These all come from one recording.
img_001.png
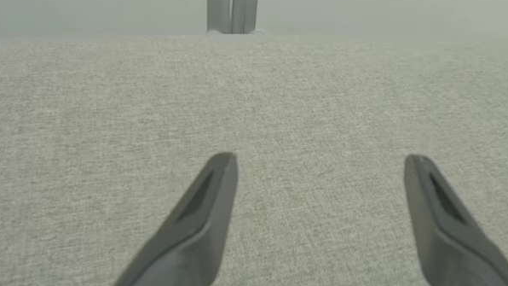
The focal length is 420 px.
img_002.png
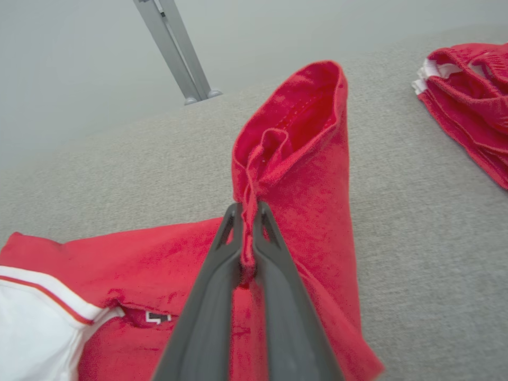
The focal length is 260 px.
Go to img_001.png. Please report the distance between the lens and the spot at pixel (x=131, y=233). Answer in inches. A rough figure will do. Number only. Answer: 7
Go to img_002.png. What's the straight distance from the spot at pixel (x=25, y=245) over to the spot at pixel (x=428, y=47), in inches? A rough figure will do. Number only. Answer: 20
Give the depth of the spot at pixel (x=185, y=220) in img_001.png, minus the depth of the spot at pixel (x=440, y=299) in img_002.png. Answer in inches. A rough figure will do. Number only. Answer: -3
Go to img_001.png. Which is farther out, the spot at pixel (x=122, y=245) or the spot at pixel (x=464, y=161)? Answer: spot at pixel (x=464, y=161)
